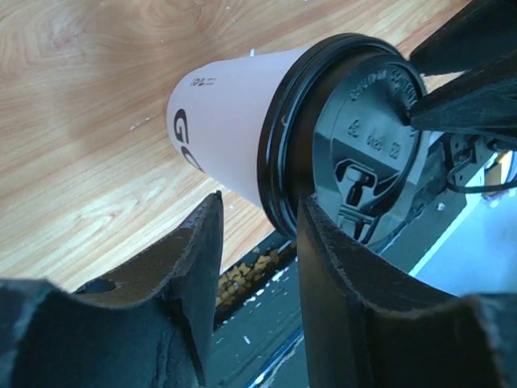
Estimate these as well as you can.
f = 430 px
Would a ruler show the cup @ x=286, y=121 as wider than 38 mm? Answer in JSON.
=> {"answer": true}
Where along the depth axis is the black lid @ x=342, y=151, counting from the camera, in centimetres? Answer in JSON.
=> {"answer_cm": 15.7}
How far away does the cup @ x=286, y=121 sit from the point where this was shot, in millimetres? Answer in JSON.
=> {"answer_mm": 147}
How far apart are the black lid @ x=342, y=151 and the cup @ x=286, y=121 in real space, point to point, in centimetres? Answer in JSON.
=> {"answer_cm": 2.5}
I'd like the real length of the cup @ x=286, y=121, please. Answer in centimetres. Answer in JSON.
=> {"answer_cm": 13.4}
